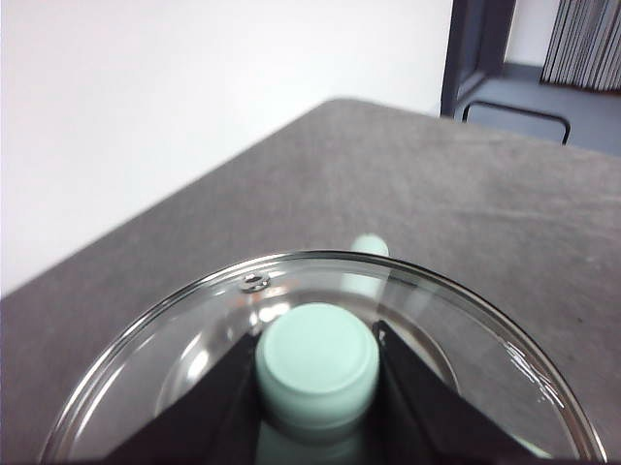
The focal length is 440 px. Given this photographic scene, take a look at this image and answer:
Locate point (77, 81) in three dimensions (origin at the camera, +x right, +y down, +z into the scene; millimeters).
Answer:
(-267, -168, 491)

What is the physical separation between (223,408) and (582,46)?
3447 mm

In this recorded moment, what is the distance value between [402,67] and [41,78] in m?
0.895

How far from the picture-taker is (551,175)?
0.652m

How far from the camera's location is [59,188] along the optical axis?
0.514 m

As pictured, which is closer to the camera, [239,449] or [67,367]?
[239,449]

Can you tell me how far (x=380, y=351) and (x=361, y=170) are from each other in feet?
1.952

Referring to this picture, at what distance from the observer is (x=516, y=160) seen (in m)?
0.691

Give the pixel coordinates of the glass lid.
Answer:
(466,330)

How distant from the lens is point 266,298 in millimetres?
181

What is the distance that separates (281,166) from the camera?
0.702 metres

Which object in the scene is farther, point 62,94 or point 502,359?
point 62,94

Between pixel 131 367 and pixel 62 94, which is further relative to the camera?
pixel 62 94

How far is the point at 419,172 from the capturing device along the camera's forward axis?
672 mm

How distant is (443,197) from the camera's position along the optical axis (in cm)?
61.7

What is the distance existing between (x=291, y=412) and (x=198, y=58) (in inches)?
23.92

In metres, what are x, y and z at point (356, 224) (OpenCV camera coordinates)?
(0.051, -0.011, 0.576)

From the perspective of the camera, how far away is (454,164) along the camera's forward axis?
68.7 cm
